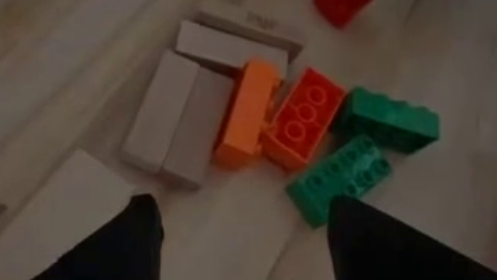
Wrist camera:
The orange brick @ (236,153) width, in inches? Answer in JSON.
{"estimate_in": 1}
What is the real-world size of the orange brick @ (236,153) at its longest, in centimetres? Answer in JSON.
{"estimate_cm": 7}
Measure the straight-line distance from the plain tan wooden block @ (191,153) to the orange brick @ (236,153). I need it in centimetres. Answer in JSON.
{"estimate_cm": 3}
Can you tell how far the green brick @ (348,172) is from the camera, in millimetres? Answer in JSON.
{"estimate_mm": 319}
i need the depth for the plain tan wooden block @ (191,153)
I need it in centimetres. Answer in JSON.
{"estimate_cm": 30}
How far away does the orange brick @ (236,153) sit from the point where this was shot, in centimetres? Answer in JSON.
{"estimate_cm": 30}
